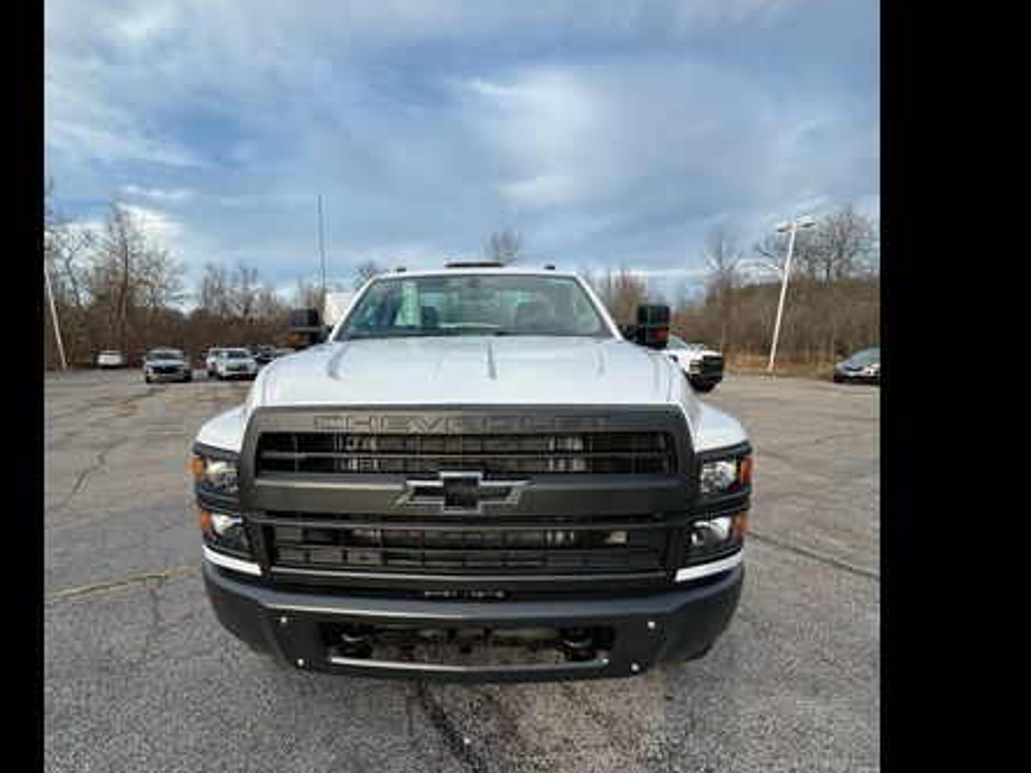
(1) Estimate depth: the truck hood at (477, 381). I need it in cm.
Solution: about 268.0 centimetres
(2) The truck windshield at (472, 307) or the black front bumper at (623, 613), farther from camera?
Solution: the truck windshield
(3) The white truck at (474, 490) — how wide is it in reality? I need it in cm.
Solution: about 202.0 centimetres
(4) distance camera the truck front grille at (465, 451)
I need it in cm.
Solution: about 249.9 centimetres
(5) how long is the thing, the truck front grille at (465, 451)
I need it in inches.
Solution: about 58.8 inches
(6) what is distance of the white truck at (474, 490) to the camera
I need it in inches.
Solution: about 97.3 inches
